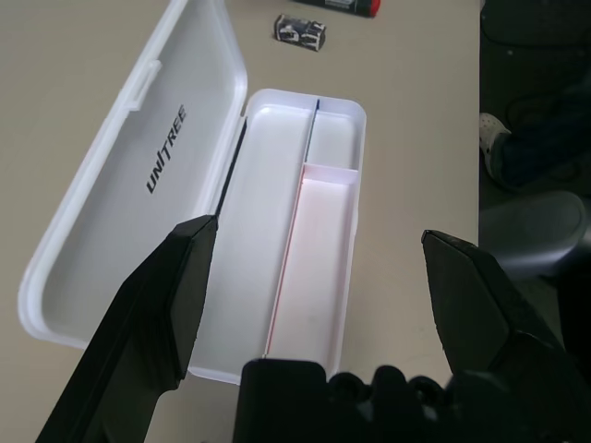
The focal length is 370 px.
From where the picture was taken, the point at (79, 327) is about 13.4 cm away.
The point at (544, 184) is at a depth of 109.4 cm.
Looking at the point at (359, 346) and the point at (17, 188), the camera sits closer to the point at (359, 346).
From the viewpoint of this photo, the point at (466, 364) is 9.0 cm away.
